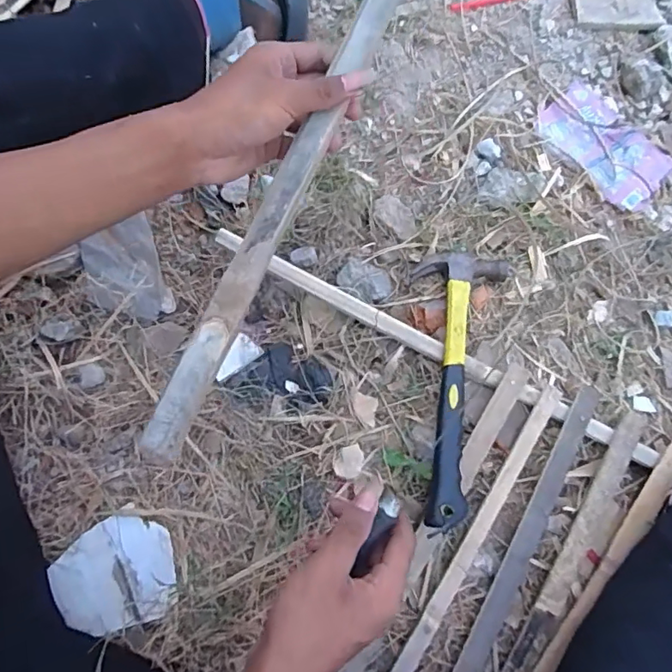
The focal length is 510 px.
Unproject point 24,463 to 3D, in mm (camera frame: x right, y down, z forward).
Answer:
(-294, 119, 491)

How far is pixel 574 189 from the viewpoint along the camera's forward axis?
56.7cm

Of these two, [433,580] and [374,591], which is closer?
[374,591]

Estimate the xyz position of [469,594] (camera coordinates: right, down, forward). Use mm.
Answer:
(117, 225, 456)

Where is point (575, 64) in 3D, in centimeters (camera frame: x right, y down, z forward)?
(30.1, -34.1, 61.5)

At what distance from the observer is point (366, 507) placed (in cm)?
34.5

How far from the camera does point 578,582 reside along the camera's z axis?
1.499 feet

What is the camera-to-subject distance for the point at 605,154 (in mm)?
573

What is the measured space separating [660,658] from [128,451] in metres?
0.463

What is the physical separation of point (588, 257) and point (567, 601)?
338 mm

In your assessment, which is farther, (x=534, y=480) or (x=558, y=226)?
(x=558, y=226)

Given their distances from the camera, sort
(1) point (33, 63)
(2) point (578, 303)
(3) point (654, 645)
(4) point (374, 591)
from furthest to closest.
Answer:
(2) point (578, 303) > (1) point (33, 63) > (3) point (654, 645) > (4) point (374, 591)

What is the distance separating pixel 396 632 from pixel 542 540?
15.3 centimetres

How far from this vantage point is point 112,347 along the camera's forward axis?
0.527m

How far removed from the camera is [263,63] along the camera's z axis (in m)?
0.326

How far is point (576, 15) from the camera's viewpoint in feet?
2.048

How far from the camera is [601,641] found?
1.303 feet

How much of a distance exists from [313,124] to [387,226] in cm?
20.1

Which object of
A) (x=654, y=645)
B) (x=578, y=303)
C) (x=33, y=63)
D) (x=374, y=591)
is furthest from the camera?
(x=578, y=303)

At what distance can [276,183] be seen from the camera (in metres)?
0.343

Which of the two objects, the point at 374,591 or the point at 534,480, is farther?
the point at 534,480

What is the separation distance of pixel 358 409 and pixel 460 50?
1.520 feet

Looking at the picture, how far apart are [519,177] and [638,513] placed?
0.358 meters
